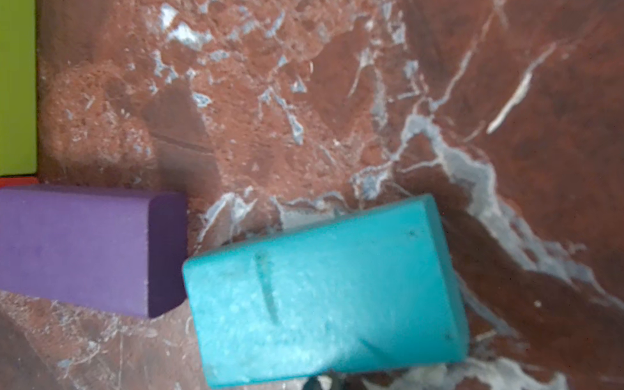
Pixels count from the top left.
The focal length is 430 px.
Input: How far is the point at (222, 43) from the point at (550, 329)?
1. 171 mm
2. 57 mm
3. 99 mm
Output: 3
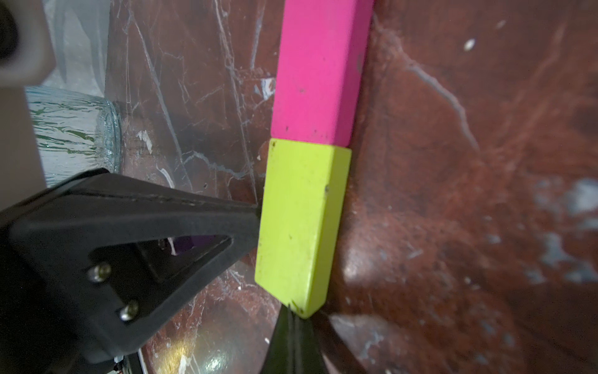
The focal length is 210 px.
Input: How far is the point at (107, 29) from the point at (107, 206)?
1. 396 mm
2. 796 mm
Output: 1
